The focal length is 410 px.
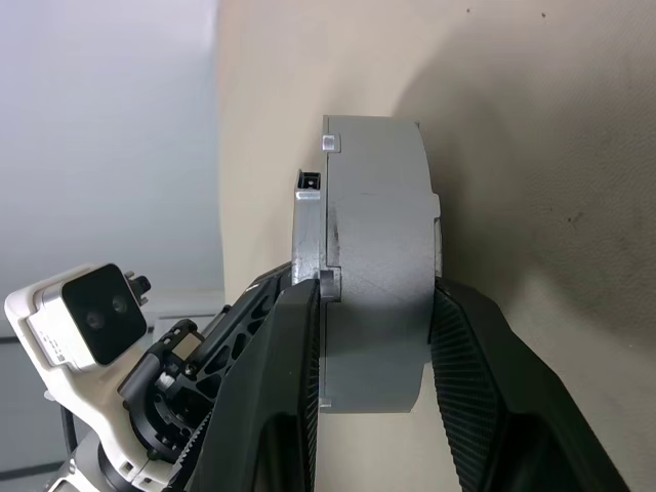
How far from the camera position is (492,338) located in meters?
0.07

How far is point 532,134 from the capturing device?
0.10 m

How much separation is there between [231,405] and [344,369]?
0.125ft

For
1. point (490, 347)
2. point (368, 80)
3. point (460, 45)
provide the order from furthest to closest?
point (368, 80), point (460, 45), point (490, 347)

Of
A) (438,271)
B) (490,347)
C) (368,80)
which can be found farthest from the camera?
(368,80)

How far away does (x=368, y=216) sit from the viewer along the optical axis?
0.09 metres

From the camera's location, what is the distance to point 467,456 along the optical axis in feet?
0.23

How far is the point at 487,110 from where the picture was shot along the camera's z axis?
4.60 inches

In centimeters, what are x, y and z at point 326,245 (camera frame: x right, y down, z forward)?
(0.1, 0.0, 9.0)

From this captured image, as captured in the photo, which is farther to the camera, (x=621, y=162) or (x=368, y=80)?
(x=368, y=80)

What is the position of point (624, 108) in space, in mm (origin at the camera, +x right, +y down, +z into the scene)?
(63, -29, 83)

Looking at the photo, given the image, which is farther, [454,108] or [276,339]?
[454,108]

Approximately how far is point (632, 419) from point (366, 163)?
0.08 metres

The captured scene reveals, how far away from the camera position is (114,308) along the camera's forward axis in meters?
0.19

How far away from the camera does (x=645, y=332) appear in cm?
8.0

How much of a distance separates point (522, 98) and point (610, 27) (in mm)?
23

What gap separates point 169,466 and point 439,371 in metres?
0.15

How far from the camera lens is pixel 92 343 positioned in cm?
18.0

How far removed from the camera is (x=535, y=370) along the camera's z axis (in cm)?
6.4

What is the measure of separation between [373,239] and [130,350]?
0.571 feet

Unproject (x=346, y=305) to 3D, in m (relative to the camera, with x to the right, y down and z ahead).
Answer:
(0.005, 0.013, 0.088)

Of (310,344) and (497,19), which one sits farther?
(497,19)

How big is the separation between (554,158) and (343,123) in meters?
0.05
